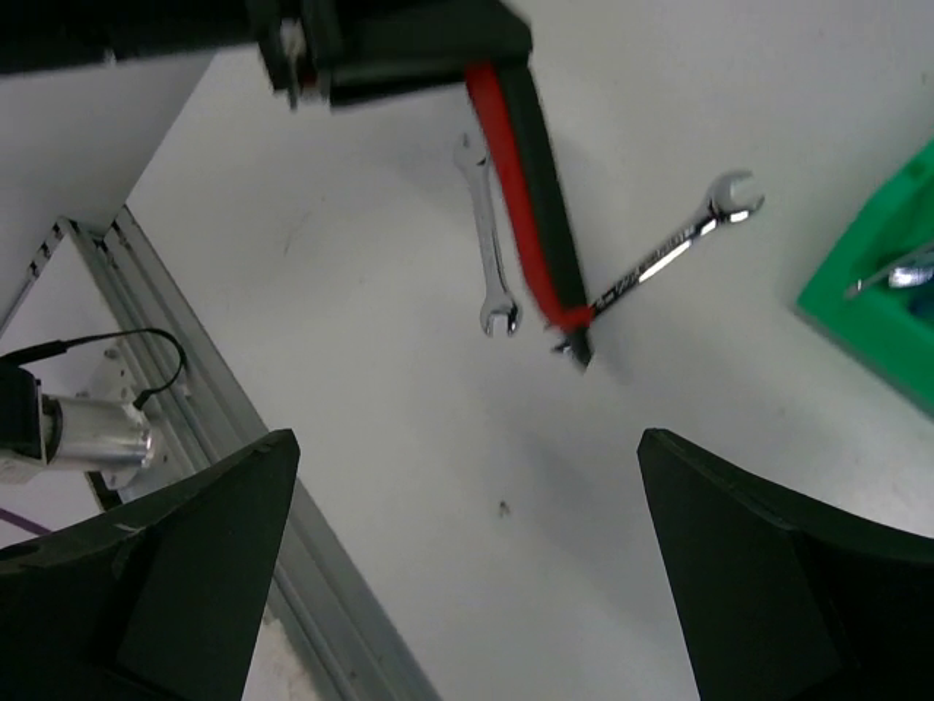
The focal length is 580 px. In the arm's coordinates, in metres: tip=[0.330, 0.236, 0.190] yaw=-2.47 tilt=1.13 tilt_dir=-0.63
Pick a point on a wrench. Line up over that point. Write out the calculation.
Wrench: pixel (501, 310)
Where the gripper would land: (648, 464)
Offset right in the image ≈ -0.089 m
Offset up in the image ≈ 0.102 m
Image right, in the arm's axes = (cos(yaw), sin(yaw)) = (cos(-2.47), sin(-2.47)) = (-0.783, -0.622)
Image up, in the arm's axes = (-sin(yaw), cos(yaw)) = (0.622, -0.783)
Move = offset right × image right + offset up × image up = -0.089 × (-0.783, -0.622) + 0.102 × (0.622, -0.783) = (0.133, -0.025) m
Goal = tip + move = (0.330, 0.236) + (0.133, -0.025) = (0.463, 0.211) m
Length of the move = √(0.133² + (-0.025)²) = 0.135 m
Lined up already (within 0.02 m)? 0.135 ≥ 0.02, so no
